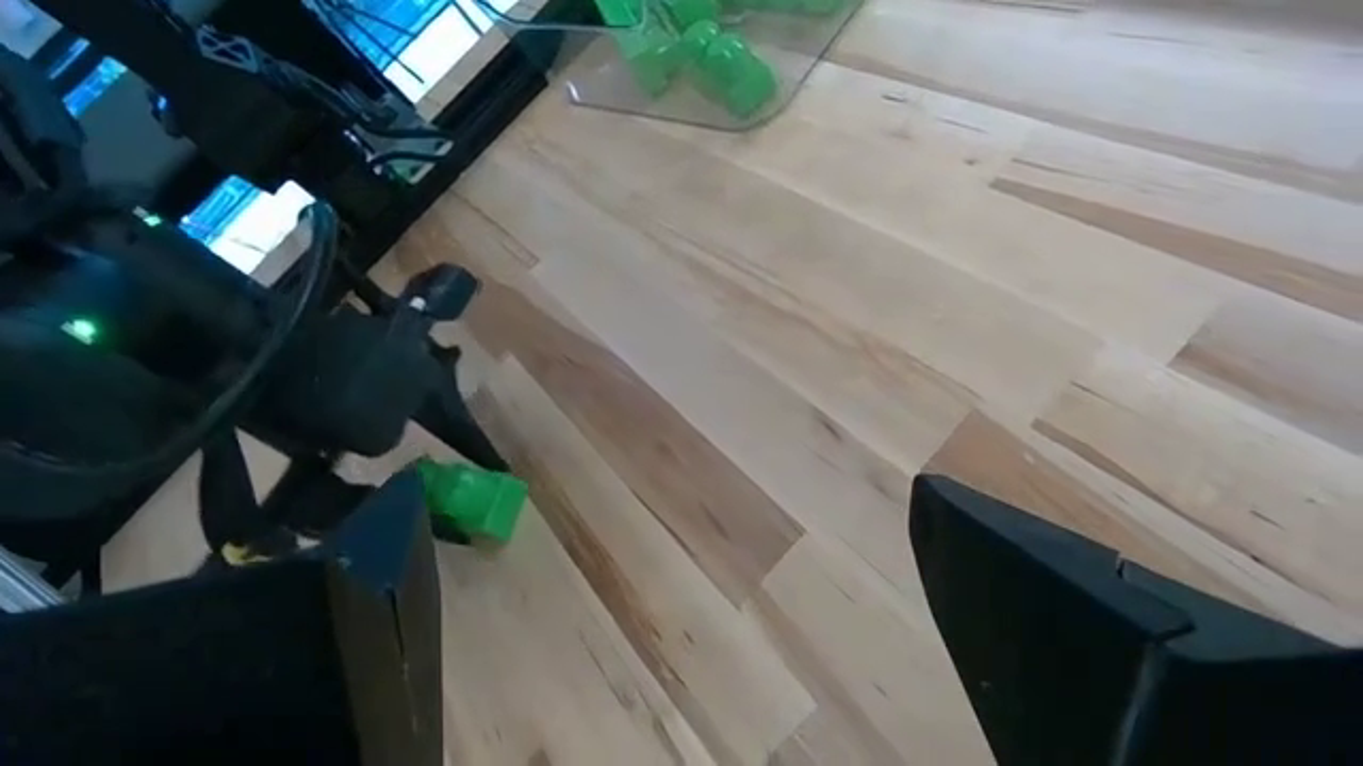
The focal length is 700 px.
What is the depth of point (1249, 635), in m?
0.06
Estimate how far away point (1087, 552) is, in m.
0.08
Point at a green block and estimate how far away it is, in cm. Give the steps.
Pixel: (475, 498)
Opposite edges: (460, 541), (473, 466)
Apparent span = √((473 - 460)² + (541 - 466)²) = 76 px
Actual span ≈ 3.8 cm
Depth = focal length · actual span / apparent span = 700 · 3.8 / 76 = 35.0 cm
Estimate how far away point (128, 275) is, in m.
0.25
